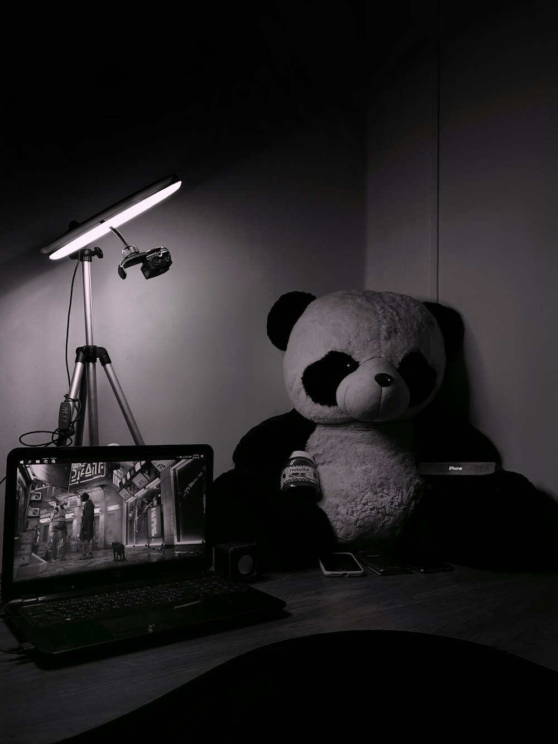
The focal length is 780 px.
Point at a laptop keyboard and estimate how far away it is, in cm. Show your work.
Location: (131, 600)
Endpoints: (26, 616), (247, 587)
Size in pixels = sqrt((247 - 26)^2 + (616 - 587)^2) = 223 px
Actual size: about 32.1 cm
Depth = focal length * actual size / size in pixels = 780 * 32.1 / 223 = 112.3 cm
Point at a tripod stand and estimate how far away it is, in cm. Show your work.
Location: (89, 379)
Endpoints: (89, 248), (90, 444)
Size in pixels = sqrt((90 - 89)^2 + (444 - 248)^2) = 196 px
Actual size: about 35.8 cm
Depth = focal length * actual size / size in pixels = 780 * 35.8 / 196 = 142.5 cm
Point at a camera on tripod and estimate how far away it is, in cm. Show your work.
Location: (147, 261)
Endpoints: (120, 262), (171, 261)
Size in pixels = sqrt((171 - 120)^2 + (262 - 261)^2) = 51 px
Actual size: about 9.1 cm
Depth = focal length * actual size / size in pixels = 780 * 9.1 / 51 = 139.2 cm
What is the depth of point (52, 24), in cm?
149.0
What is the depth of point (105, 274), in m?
1.563
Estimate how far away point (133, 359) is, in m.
1.600
